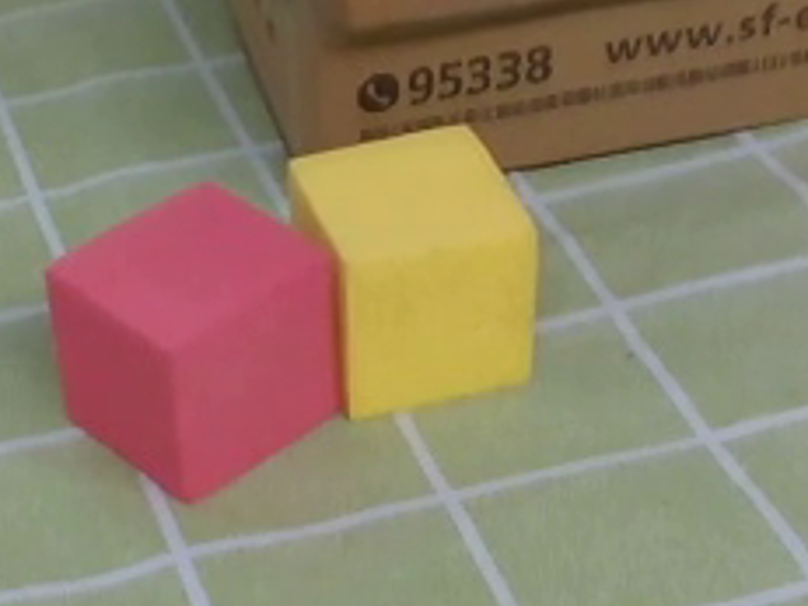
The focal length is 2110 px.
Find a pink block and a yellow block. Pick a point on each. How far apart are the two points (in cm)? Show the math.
Pink block: at (194, 334), depth ≈ 37.3 cm
Yellow block: at (414, 267), depth ≈ 38.8 cm
Gap across the image ≈ 4.3 cm
Depth gap = 38.8 − 37.3 = 1.5 cm
Straight-line distance = √(gap across the image² + depth gap²) = √(4.3² + 1.5²) = 4.6 cm
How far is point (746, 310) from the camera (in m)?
0.426
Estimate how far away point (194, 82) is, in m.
0.514
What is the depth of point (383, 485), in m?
0.395
